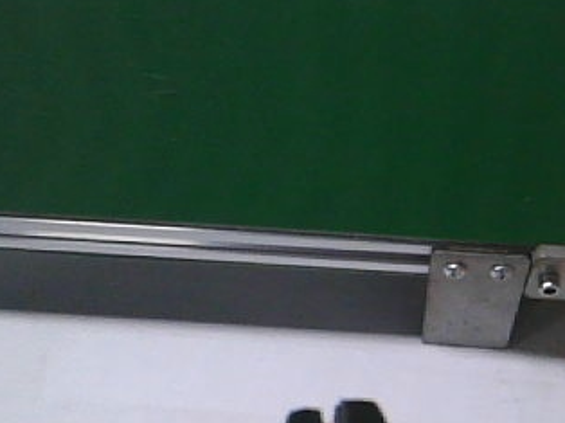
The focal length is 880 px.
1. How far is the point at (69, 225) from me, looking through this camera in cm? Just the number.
30.5
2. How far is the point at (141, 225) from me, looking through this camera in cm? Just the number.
30.1
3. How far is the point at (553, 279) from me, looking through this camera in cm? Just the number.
28.3
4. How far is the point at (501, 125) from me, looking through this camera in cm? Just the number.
31.0
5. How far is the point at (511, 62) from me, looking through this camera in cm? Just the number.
32.6
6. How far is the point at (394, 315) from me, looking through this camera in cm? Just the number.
34.3
